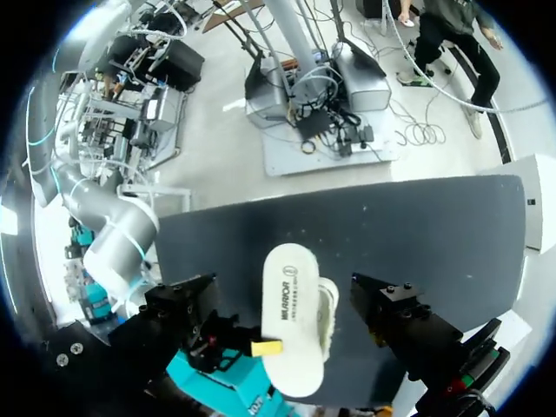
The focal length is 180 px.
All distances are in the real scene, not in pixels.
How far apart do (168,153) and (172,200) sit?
1.537ft

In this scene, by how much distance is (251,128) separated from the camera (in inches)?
48.56

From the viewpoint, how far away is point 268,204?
14.96 inches

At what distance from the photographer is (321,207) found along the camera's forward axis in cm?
34.1

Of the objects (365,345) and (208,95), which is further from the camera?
(208,95)

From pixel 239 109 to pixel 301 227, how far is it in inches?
51.87

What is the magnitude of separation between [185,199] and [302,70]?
4.386 feet

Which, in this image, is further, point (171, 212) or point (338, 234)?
point (171, 212)

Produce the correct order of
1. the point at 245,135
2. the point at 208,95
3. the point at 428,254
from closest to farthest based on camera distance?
the point at 428,254, the point at 245,135, the point at 208,95

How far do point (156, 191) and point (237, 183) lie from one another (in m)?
0.644

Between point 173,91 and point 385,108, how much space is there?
1927 millimetres

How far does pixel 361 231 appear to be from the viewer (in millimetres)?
315

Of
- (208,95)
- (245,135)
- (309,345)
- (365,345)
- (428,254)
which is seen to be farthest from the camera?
(208,95)

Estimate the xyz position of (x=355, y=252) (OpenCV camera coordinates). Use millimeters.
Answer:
(135, 72, 319)

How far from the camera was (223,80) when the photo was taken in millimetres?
1344

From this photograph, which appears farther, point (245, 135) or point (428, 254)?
point (245, 135)

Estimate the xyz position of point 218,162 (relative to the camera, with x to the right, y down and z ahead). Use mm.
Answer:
(-511, -407, 1349)

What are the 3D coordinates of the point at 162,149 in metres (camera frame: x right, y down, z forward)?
(-1.244, -0.659, 1.519)

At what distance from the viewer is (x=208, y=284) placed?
0.084m

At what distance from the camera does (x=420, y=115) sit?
2.657ft

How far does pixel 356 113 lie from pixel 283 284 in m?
1.029

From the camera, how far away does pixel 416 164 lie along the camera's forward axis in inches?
33.55

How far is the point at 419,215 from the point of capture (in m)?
0.273
